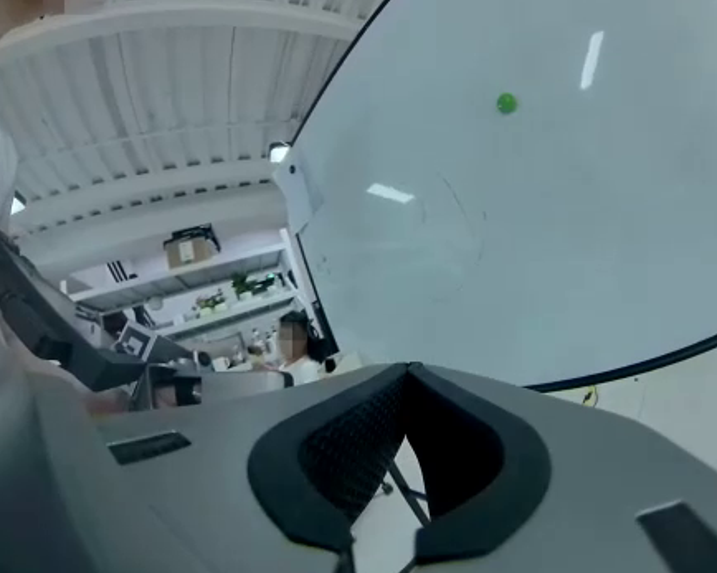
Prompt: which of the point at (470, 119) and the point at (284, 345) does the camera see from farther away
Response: The point at (284, 345)

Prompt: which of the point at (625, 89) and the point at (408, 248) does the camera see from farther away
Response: The point at (408, 248)

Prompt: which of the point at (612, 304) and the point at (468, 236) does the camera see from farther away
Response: The point at (468, 236)

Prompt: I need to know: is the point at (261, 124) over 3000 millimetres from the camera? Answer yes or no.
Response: No

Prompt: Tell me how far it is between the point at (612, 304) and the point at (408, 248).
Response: 394 millimetres

